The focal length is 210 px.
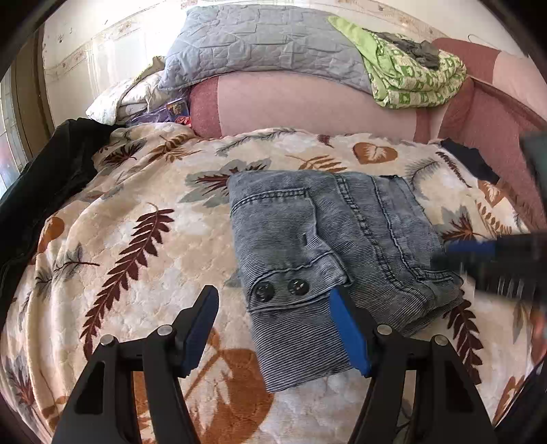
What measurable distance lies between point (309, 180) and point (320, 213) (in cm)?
4.7

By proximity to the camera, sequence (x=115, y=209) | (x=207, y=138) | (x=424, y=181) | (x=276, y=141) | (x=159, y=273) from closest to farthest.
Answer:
(x=159, y=273), (x=115, y=209), (x=424, y=181), (x=276, y=141), (x=207, y=138)

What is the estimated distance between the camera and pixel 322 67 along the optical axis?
1.353 feet

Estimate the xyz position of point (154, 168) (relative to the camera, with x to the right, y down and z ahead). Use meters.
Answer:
(-0.227, -0.126, 0.345)

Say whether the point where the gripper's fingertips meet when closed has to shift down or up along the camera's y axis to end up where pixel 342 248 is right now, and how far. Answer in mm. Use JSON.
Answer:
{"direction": "up", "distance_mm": 24}

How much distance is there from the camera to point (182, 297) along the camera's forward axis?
0.583 ft

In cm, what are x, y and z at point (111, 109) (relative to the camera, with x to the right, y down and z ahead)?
(-47.3, -36.8, 39.7)

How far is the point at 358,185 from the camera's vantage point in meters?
0.220

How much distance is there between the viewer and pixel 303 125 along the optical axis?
20.01 inches

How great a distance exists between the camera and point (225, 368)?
0.439 feet

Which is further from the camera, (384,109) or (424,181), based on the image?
(384,109)

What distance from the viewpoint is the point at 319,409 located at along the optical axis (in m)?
0.108

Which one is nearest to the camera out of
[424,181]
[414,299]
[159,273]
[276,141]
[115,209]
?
[414,299]

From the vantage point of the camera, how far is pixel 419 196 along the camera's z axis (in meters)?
0.294

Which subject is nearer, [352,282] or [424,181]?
[352,282]

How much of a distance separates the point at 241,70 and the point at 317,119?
0.251m

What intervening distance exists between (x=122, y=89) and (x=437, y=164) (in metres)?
0.901

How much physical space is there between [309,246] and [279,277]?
37 mm

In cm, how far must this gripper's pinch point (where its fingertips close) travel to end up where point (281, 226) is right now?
6.2

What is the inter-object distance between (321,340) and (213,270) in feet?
0.426

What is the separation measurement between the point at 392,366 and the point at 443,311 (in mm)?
159

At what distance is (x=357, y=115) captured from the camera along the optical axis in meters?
0.489

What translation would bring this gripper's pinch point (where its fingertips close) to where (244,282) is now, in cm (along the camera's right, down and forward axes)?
(-1.9, 0.0, 1.6)

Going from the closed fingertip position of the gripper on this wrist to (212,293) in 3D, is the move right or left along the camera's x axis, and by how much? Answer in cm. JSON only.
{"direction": "left", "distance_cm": 3.2}

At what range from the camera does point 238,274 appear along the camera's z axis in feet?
0.649

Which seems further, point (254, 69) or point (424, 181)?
point (254, 69)

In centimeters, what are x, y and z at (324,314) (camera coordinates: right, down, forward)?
(3.2, 4.9, 12.0)
